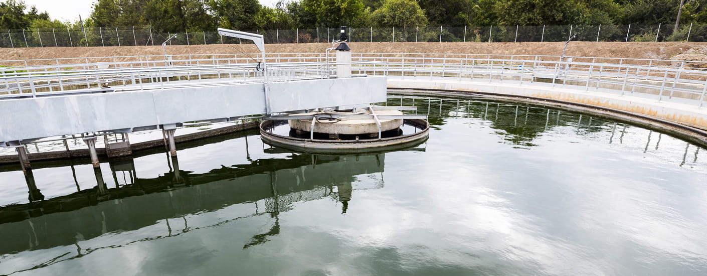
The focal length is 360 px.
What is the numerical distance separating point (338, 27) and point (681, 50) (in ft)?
128

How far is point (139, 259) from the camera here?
6.80 m

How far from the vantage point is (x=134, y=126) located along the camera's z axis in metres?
10.4

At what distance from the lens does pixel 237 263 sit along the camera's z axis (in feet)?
21.7

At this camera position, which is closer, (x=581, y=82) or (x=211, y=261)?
(x=211, y=261)

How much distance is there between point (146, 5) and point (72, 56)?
18.1 m

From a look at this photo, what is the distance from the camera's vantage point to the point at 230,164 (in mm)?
11945

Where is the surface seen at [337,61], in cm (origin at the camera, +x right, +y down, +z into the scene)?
(-59, -278, 1302)

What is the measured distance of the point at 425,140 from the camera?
542 inches

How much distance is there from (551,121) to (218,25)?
181 ft

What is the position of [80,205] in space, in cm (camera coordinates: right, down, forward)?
(-696, 173, 911)

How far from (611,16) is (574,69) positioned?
21.6m

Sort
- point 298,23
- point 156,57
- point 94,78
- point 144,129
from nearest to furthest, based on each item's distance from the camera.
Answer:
point 144,129 < point 94,78 < point 156,57 < point 298,23

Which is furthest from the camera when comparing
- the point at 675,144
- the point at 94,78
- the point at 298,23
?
the point at 298,23

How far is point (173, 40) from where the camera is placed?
49562 millimetres

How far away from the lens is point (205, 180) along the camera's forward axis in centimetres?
1070

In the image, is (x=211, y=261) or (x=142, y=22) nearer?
(x=211, y=261)

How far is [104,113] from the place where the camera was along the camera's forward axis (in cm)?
991

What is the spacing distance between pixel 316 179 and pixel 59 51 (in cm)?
5146

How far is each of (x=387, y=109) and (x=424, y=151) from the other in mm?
3493

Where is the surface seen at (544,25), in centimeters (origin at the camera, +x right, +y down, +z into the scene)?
(2237, -1320, 4191)

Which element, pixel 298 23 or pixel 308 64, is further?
pixel 298 23

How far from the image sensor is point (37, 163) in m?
11.6
